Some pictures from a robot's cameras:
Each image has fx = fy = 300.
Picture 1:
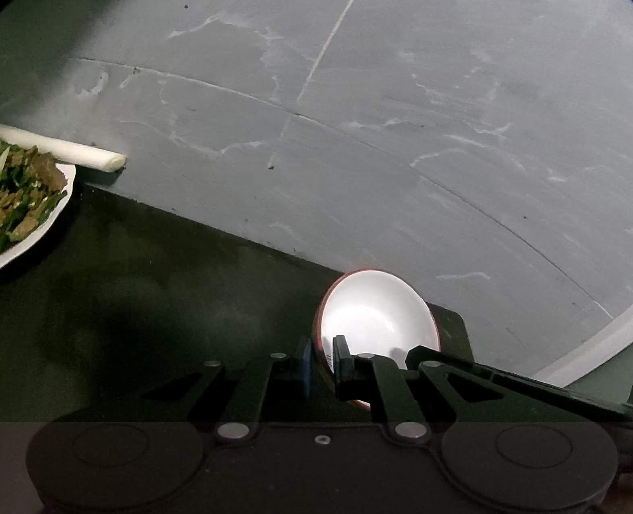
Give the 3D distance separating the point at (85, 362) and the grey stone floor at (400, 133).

309 mm

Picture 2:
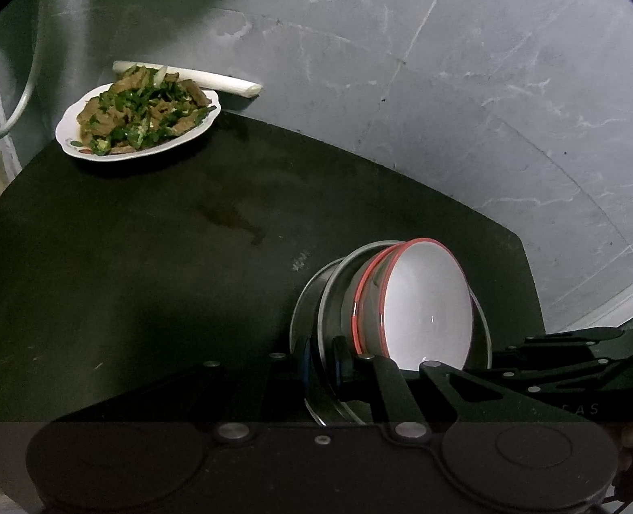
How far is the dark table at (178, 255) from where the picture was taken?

227 mm

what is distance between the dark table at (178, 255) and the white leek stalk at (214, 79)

235 mm

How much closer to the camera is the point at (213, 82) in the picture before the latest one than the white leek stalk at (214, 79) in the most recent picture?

107 mm

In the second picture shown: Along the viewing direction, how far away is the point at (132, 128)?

234 mm

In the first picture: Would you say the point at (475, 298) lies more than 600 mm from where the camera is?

no

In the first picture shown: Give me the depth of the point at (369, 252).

330 mm

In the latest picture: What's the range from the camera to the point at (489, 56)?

246 mm

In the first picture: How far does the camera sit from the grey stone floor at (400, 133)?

233 mm

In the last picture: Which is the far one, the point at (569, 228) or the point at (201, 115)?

the point at (569, 228)

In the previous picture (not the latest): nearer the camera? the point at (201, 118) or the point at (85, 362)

the point at (85, 362)

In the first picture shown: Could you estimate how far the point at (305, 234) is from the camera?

316 mm

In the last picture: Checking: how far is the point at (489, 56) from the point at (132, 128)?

391 mm

